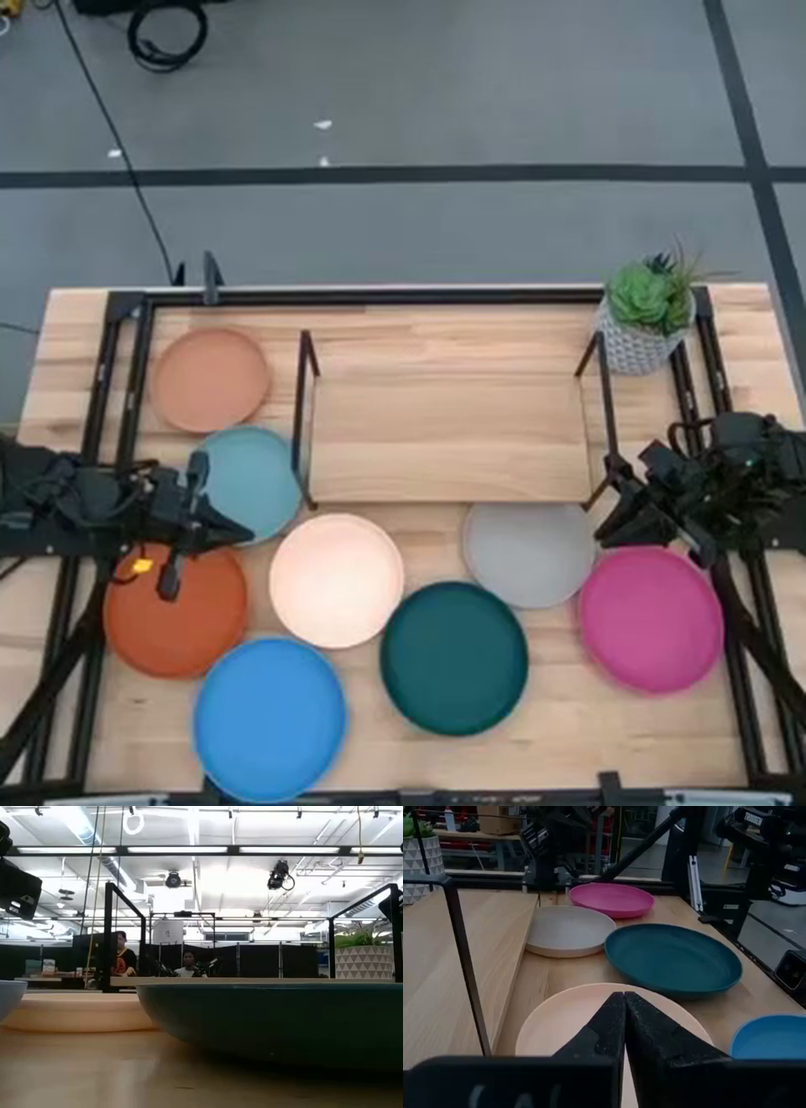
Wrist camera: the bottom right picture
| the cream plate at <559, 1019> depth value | 0.311 metres |
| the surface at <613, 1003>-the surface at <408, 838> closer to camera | the surface at <613, 1003> |
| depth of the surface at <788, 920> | 3.487 metres |
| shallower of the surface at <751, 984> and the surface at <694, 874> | the surface at <751, 984> |
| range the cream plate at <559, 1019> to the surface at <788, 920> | 4.033 metres |
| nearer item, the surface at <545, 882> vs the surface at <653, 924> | the surface at <653, 924> |
